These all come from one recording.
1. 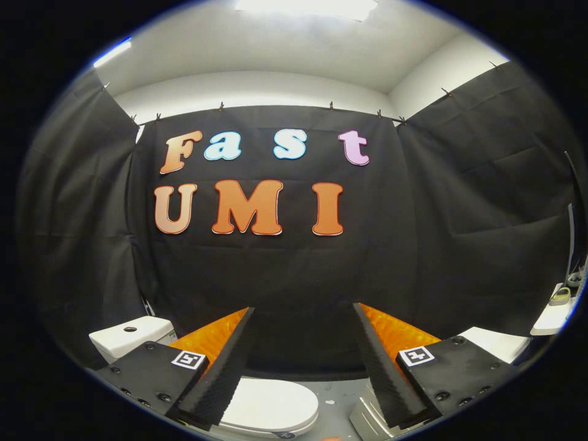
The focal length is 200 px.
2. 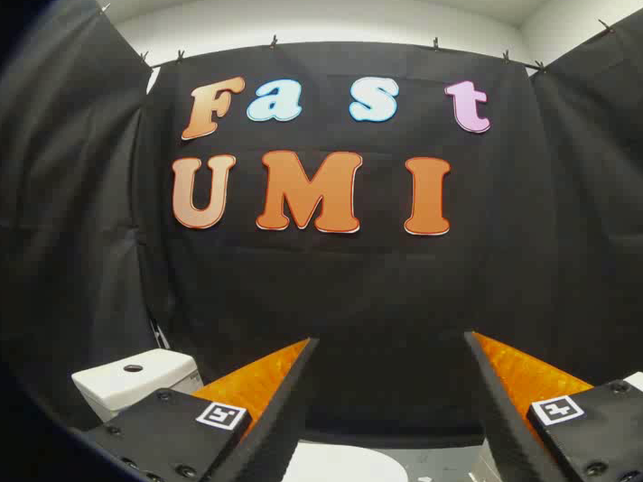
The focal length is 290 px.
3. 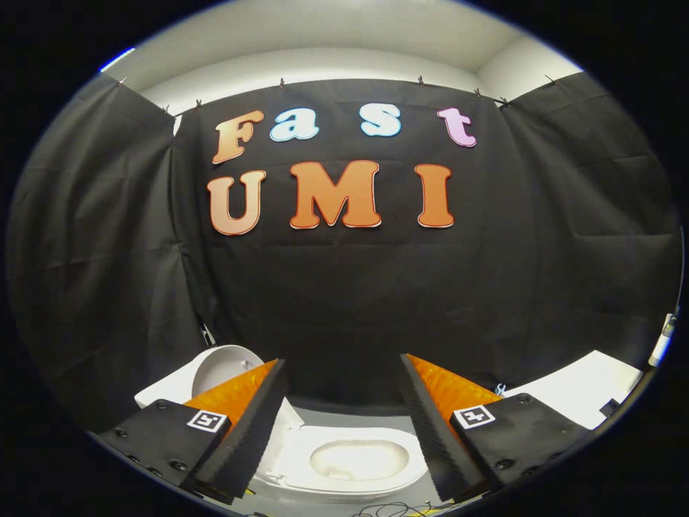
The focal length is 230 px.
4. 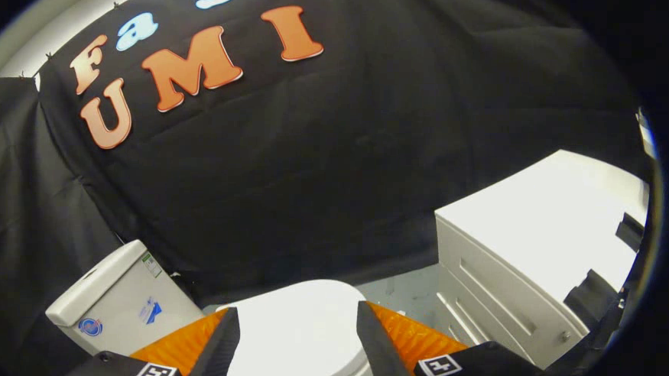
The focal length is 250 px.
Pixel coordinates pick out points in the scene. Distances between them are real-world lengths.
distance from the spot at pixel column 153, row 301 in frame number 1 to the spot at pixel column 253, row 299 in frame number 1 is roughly 0.855 m
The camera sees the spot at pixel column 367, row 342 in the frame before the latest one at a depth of 1.093 m.
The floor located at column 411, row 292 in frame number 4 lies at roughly 1.137 m from the camera.
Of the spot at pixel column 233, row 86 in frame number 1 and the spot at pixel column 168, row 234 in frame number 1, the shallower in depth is the spot at pixel column 168, row 234 in frame number 1.
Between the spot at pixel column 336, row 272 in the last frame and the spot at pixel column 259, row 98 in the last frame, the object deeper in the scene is the spot at pixel column 336, row 272 in the last frame.
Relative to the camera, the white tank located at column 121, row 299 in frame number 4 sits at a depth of 0.345 m.
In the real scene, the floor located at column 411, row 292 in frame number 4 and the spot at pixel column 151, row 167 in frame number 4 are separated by 1.497 m, point to point.
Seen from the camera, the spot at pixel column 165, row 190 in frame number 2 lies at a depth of 1.266 m.
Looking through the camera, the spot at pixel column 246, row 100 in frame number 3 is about 0.998 m away.
